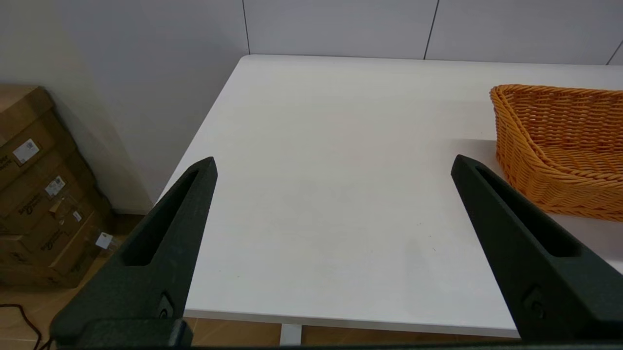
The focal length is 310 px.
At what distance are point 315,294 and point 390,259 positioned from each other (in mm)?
87

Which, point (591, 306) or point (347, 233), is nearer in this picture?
point (591, 306)

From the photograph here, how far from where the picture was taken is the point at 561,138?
440 millimetres

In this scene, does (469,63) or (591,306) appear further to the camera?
(469,63)

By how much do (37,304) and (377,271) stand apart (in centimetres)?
117.4

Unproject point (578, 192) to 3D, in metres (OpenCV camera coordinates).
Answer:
(0.262, 0.013, 0.311)

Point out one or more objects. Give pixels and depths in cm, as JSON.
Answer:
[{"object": "orange-tan basket", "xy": [559, 146], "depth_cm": 44.5}]

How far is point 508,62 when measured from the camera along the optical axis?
70.1 centimetres

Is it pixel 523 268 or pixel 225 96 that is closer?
pixel 523 268

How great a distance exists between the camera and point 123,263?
7.3cm

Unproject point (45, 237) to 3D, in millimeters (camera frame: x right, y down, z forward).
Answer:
(-759, 165, 871)

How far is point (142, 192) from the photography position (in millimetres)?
1045

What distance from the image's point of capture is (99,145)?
35.76 inches

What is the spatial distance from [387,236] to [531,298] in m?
0.273

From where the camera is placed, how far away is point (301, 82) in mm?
611

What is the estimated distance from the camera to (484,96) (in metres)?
0.585

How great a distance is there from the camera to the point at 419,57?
27.59 inches

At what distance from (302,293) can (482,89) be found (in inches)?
21.06
